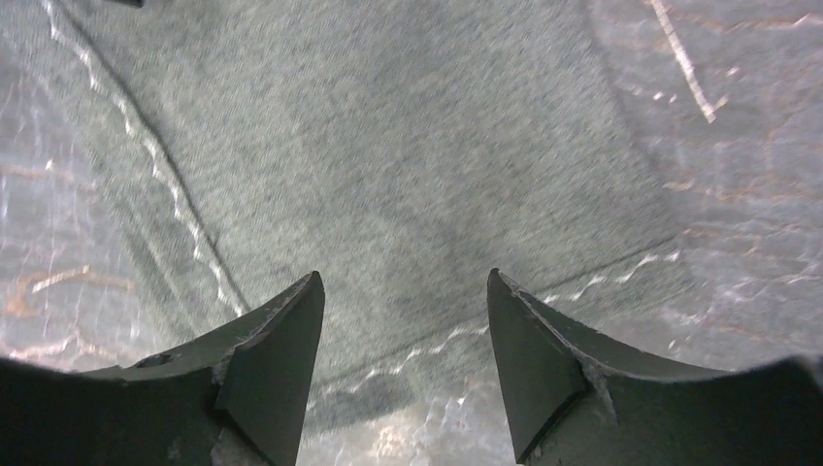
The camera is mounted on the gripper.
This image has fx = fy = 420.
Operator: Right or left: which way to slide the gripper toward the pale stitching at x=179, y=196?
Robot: Pretty sure it's left.
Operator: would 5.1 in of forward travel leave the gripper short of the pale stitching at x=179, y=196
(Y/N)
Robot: N.
